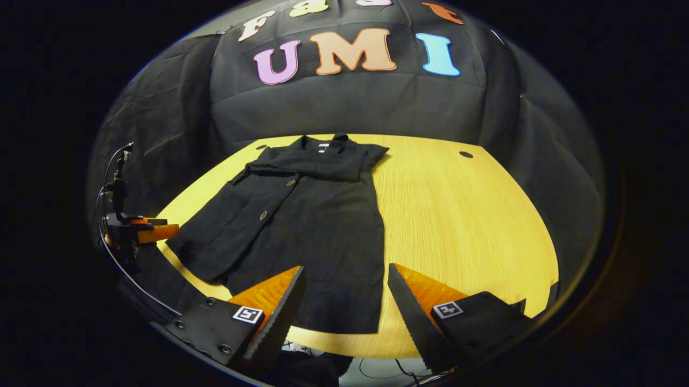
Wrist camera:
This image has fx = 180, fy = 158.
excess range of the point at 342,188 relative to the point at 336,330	0.21 m
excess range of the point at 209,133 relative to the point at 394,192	0.51 m
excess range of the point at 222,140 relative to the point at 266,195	0.60 m
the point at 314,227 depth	0.29 m
